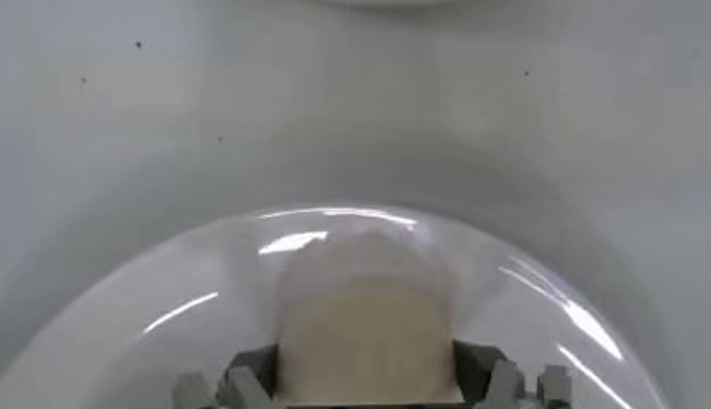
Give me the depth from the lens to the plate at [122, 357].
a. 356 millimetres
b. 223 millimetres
b.
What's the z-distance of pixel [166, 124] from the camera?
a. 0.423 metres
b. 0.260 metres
b.
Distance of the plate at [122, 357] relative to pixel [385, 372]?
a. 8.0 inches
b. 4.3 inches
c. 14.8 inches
b.
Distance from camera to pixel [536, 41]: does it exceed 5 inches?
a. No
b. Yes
b.
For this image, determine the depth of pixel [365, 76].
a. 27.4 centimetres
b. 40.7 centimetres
a.
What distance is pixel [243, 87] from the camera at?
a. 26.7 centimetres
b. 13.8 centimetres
a.
